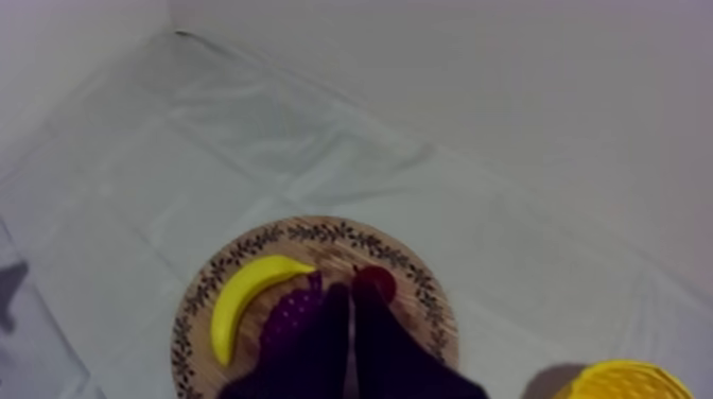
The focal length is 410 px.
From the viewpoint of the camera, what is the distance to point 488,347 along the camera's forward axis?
41.5 cm

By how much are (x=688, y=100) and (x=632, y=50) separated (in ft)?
0.28

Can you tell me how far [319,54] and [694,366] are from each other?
706 millimetres

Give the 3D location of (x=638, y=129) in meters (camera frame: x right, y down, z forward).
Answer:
(0.313, -0.082, 0.399)

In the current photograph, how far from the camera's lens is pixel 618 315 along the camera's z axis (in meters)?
0.43

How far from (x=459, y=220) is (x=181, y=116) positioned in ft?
1.46

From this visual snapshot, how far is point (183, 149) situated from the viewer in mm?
555

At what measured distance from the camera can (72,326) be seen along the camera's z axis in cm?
39.7

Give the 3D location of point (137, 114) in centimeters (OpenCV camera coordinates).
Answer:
(-38.1, -14.3, 59.6)

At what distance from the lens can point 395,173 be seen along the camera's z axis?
0.54m

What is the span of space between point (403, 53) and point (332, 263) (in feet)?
0.94

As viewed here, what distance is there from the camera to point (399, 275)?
1.478 ft

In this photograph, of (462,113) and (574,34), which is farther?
(462,113)

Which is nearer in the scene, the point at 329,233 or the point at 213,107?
the point at 329,233

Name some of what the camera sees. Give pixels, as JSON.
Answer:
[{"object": "grapes", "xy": [292, 319]}, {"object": "small red fruit", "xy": [378, 283]}]

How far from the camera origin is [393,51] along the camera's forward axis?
0.53 m

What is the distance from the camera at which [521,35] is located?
16.52 inches

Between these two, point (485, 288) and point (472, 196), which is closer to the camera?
point (485, 288)
